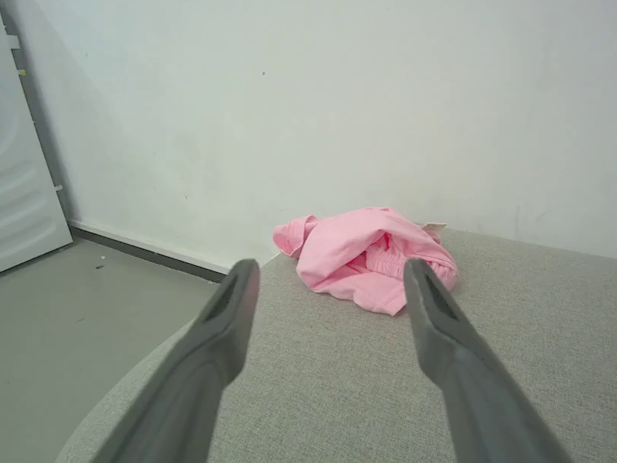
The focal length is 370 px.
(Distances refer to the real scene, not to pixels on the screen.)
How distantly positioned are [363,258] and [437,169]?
0.355 metres

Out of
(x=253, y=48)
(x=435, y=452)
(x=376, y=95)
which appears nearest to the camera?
(x=435, y=452)

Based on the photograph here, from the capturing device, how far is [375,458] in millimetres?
237

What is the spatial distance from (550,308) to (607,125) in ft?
1.126

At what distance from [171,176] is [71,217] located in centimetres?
66.6

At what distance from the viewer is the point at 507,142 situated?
0.576 meters

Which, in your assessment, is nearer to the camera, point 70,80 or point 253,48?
point 253,48

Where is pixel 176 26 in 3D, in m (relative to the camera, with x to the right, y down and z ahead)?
(-0.292, -0.454, 0.837)

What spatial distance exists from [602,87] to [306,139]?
1.702 ft

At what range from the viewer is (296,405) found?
281 millimetres

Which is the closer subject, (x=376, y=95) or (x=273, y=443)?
(x=273, y=443)

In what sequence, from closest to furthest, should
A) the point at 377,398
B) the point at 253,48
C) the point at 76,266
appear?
the point at 377,398, the point at 253,48, the point at 76,266

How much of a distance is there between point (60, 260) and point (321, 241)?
1365mm

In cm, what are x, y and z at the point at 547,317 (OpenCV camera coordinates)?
(21.4, 7.8, 31.9)

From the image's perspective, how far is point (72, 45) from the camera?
1.050 metres

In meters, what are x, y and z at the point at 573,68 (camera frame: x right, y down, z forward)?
(0.377, -0.233, 0.487)

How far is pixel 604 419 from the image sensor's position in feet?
0.747

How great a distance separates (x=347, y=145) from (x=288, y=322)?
0.461 metres

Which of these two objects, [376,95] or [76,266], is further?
[76,266]

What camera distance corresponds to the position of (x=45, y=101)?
4.062 ft

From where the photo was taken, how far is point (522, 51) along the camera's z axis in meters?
0.512

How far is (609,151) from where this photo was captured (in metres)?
0.504

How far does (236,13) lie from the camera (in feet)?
2.446
